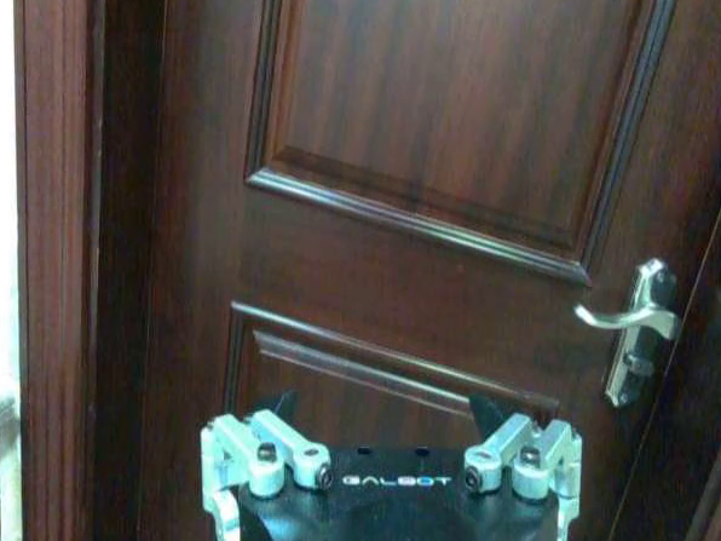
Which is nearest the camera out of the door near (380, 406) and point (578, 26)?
Point (578, 26)
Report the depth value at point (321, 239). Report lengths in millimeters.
497 millimeters
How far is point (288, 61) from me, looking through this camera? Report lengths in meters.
0.466 meters
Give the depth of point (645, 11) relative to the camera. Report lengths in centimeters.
41.9 centimeters
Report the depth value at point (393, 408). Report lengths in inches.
20.7 inches
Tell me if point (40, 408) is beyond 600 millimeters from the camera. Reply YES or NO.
NO
